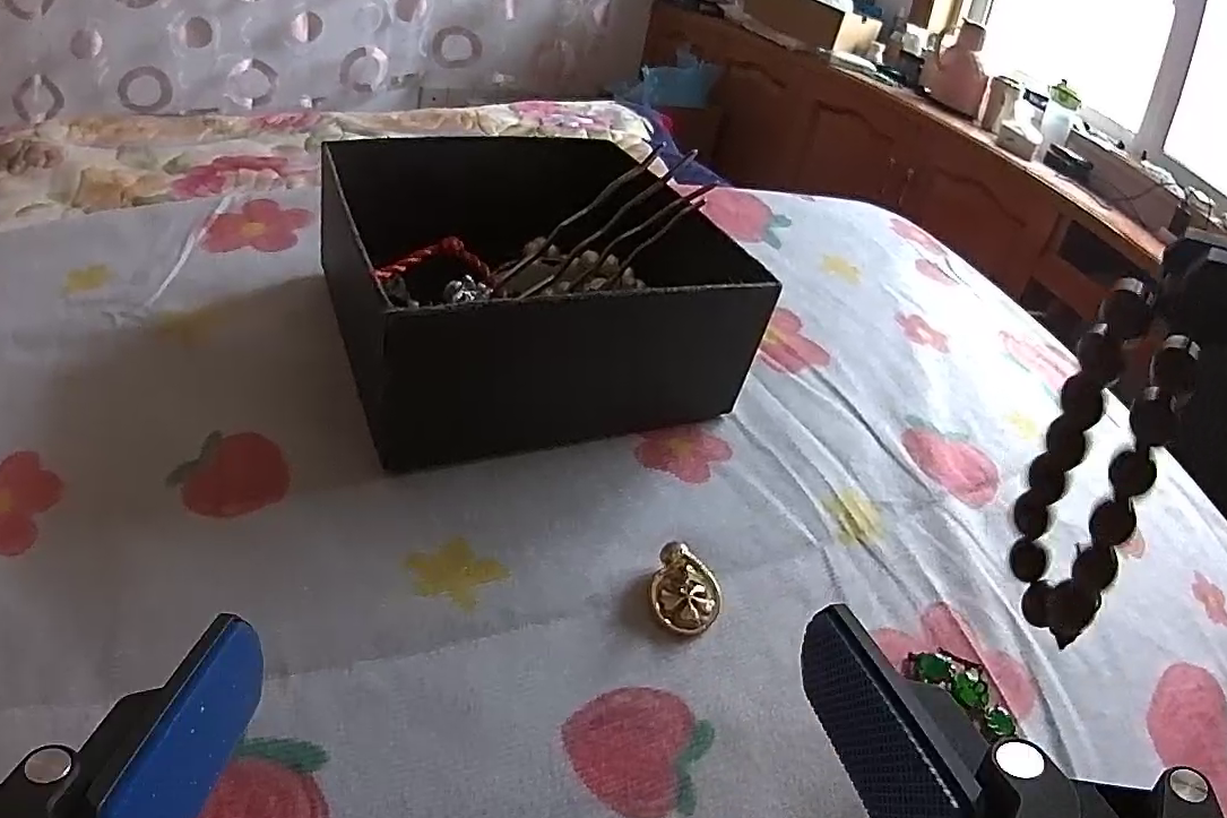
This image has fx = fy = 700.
Tell me how wide the gold pendant at 685,596 is. Roughly is fine. Spell it out.
Twenty-one millimetres.

How far is the wooden cabinet at 932,163 located from the gold pendant at 685,596? Roughly is fine. Spell it out.
One thousand four hundred ninety millimetres.

Compute the depth of the wooden cabinet at 932,163 in camera coordinates. Roughly is fine. Spell it out.
One thousand two hundred fifty-seven millimetres.

